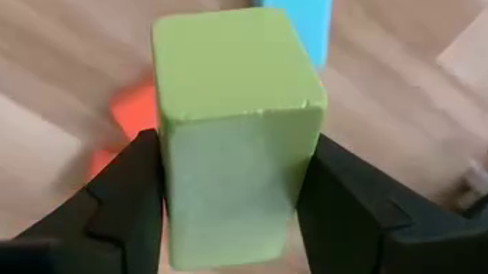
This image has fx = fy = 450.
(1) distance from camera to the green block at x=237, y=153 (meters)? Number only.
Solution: 0.084
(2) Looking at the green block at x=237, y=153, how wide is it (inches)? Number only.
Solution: 1.1
